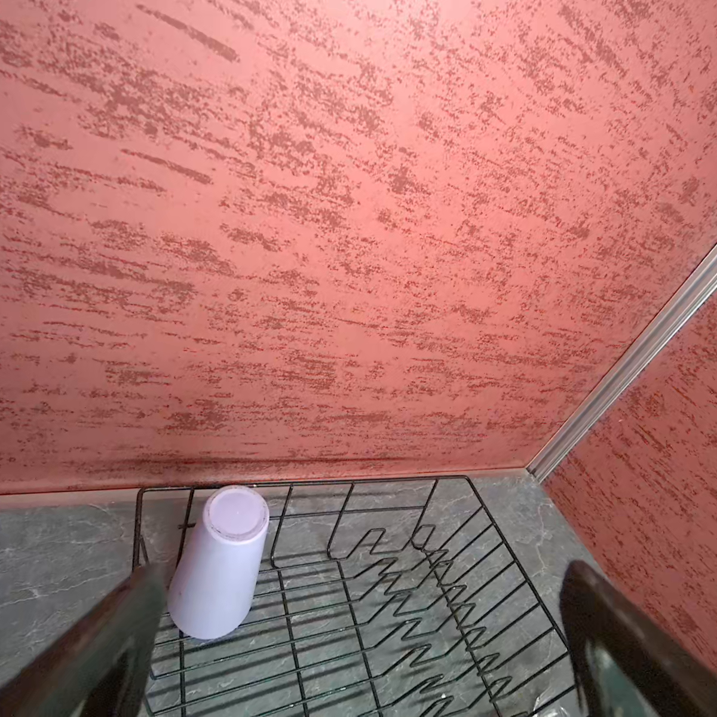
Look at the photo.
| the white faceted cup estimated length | 14.7 cm |
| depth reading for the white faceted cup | 36.4 cm |
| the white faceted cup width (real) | 7.1 cm |
